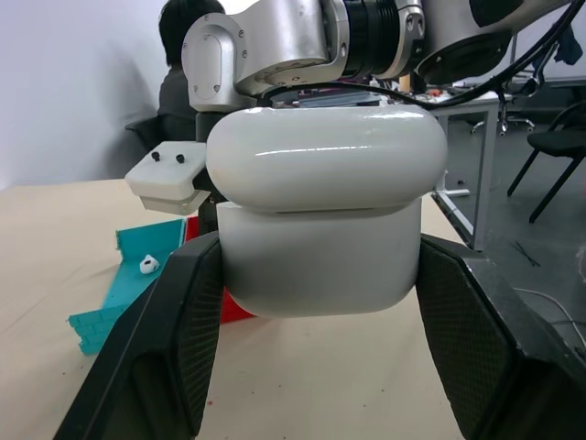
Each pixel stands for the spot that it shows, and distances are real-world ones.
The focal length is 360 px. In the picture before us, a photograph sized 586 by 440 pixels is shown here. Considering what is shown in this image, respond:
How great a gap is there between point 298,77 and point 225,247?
0.641 feet

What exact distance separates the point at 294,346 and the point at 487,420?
228 mm

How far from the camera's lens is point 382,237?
0.084 meters

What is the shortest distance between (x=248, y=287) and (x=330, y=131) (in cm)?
4.2

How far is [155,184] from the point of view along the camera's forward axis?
22.2cm

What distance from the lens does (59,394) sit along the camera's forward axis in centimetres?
26.1

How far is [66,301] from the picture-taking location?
37.5 cm

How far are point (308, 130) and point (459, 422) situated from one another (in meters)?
0.068

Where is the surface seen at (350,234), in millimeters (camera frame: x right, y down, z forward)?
(14, 3, 83)

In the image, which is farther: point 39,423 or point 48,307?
point 48,307

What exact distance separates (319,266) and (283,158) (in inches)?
1.06

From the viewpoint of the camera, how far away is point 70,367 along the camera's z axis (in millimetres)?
284

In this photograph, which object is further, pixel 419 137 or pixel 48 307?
pixel 48 307

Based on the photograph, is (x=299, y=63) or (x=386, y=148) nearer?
(x=386, y=148)

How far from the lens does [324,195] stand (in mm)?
77

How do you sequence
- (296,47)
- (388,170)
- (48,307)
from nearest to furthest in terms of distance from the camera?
1. (388,170)
2. (296,47)
3. (48,307)

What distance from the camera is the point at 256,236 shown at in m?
0.084

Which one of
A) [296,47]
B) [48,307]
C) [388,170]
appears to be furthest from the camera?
[48,307]

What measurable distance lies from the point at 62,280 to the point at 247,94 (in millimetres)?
322

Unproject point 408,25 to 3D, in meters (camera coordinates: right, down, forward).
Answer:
(0.080, -0.132, 0.239)

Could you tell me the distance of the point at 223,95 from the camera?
24.9 centimetres

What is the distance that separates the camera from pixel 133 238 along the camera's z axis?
1.368ft

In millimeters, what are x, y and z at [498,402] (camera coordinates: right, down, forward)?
(36, 31, 61)
